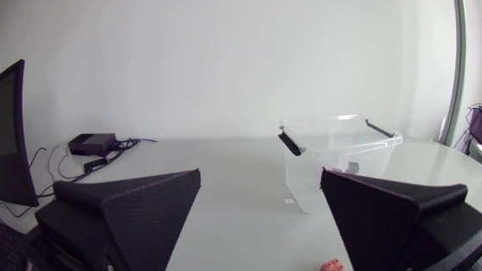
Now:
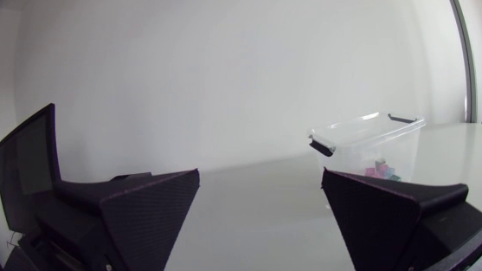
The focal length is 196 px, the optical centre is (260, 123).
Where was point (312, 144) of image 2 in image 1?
[281, 136]
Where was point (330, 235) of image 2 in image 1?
[285, 234]
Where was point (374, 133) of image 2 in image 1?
[346, 136]
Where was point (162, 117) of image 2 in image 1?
[132, 77]
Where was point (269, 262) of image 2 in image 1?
[220, 253]
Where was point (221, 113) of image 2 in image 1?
[194, 83]
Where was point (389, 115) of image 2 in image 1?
[366, 121]
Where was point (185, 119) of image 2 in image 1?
[156, 82]
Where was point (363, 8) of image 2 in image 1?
[365, 6]
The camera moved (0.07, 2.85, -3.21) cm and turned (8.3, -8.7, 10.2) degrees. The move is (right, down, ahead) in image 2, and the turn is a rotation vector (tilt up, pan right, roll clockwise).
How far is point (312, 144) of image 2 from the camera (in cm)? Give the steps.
Same point in image 1: (281, 136)
Lens distortion: small
Corrected for the turn = (281, 136) rotated by (-8.3, 8.7, -10.2) degrees = (317, 159)
Disparity in y = 159 - 144 = 15 px
Pixels from centre = 159 - 123 = 36 px
Depth = (focal length × move down - pixels from centre × move ahead) / disparity = (196 × 2.85 - 36 × (-3.21)) / 15 = (558.6 - (-115.56)) / 15 = 674.16 / 15 = 44.9 cm
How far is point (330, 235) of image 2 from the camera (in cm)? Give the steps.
Same point in image 1: (285, 234)
Lens distortion: too large to triangulate
Estimated depth ≈ 33.5 cm
